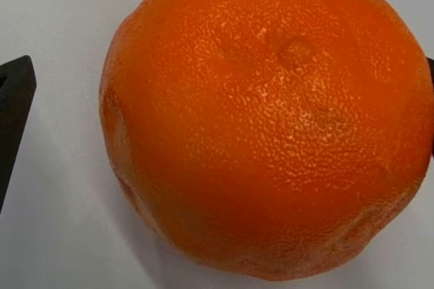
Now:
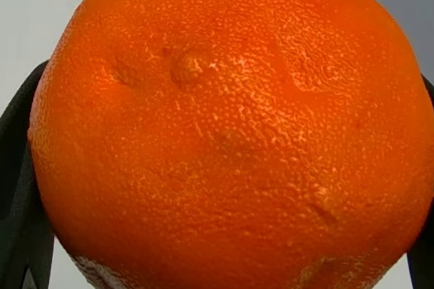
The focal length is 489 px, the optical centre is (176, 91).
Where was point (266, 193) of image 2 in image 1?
moved
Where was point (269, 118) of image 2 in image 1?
moved
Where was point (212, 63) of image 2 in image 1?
moved
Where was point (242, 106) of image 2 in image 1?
moved
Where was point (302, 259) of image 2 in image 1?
on the gripper
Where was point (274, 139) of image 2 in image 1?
moved
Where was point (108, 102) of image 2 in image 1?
moved
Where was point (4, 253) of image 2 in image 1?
on the gripper
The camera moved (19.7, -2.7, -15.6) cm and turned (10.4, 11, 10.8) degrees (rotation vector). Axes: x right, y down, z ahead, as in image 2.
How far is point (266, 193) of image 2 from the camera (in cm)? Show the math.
Match in image 1: it moved, so can't triangulate
Depth by eye ~ 6.4 cm
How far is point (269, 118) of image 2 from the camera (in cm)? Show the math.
Match in image 1: it moved, so can't triangulate
Depth by eye ~ 6.5 cm
